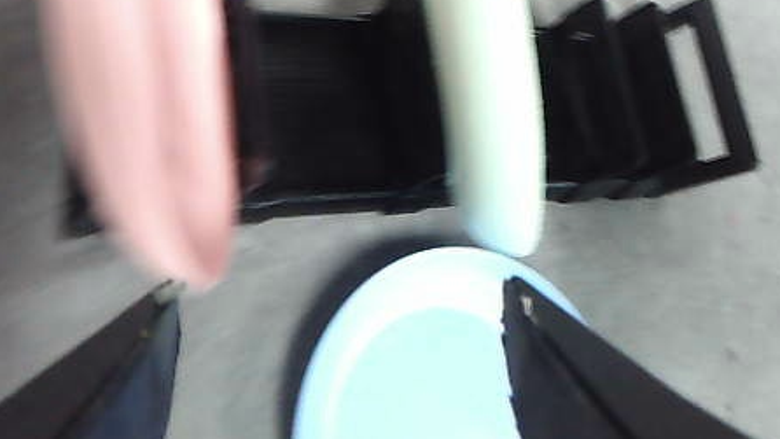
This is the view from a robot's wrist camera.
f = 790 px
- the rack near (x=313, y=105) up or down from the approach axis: down
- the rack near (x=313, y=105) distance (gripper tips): 32.3 cm
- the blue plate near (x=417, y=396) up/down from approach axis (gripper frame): 21.4 cm down
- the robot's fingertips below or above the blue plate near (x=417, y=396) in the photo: above
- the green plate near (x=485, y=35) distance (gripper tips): 20.4 cm
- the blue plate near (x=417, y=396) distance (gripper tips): 32.0 cm
